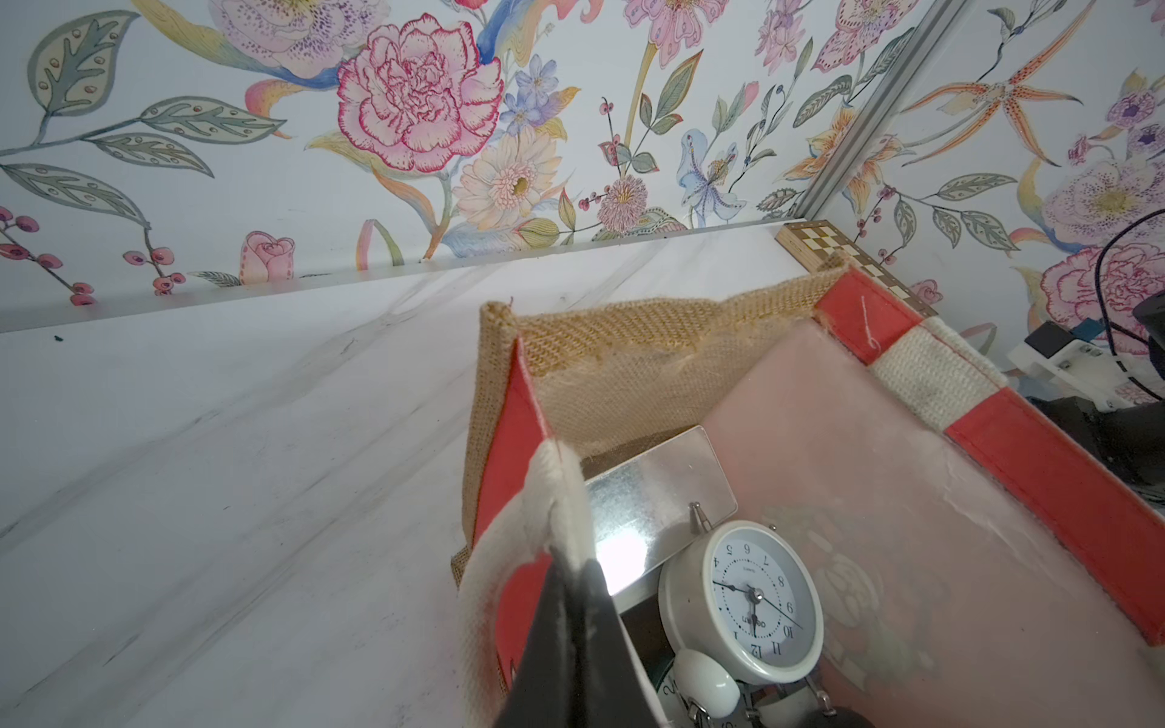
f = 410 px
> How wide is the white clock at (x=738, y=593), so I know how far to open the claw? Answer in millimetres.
86 millimetres
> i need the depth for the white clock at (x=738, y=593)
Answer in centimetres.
22.2 centimetres
